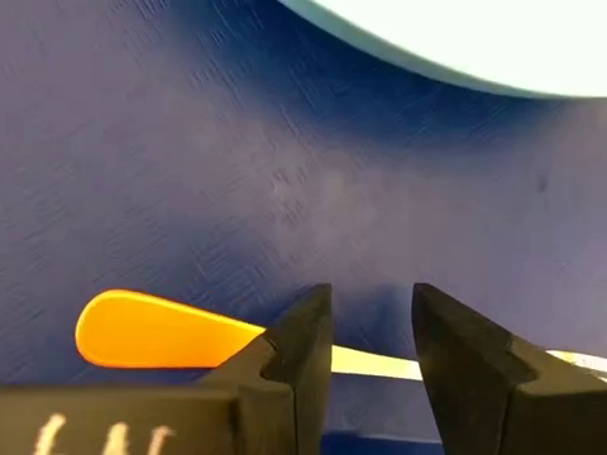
* **distance from camera to the fork at x=158, y=331 (inches):** 4.0
* **the spot at x=497, y=351 camera depth (inches):** 2.5
* **camera-to-spot at x=122, y=89 distance (inches):** 4.2
* **the fork at x=158, y=331 to the spot at x=122, y=89 dist (inches):** 2.5
* **camera depth of the spot at x=560, y=293 (inches):** 4.9
* **depth of the spot at x=156, y=255 (inches):** 4.1
* **the spot at x=307, y=178 distance to camera (inches):** 4.5
